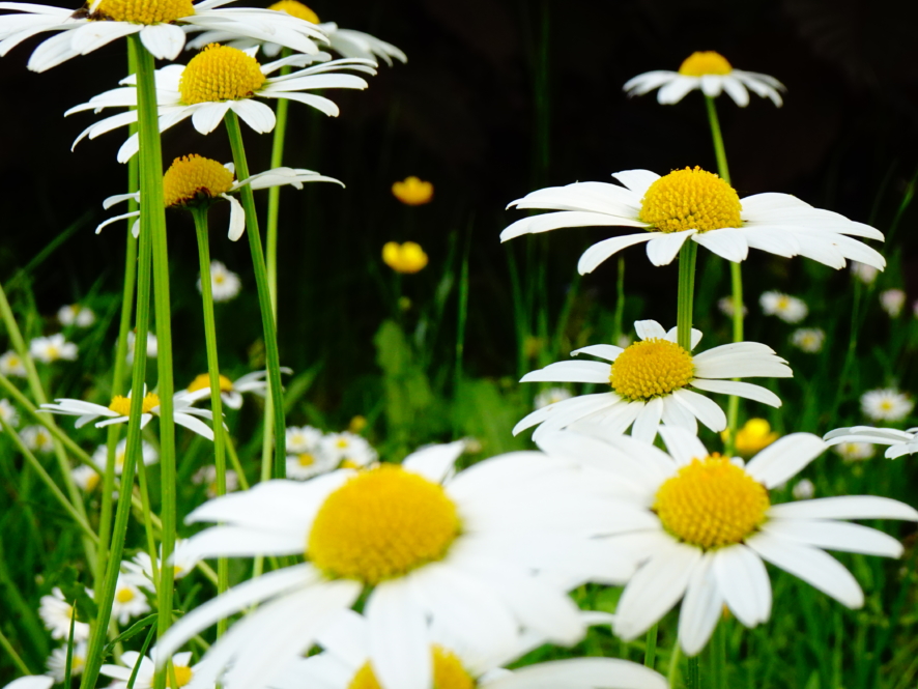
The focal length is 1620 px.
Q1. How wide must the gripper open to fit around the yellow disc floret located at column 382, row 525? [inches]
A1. 0.7 in

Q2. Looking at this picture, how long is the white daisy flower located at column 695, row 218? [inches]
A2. 2.2 in

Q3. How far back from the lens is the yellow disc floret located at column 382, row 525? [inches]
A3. 7.0 in

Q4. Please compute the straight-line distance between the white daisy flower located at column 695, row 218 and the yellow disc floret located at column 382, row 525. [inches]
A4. 3.5 in

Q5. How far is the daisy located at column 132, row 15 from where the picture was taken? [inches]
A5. 8.8 in

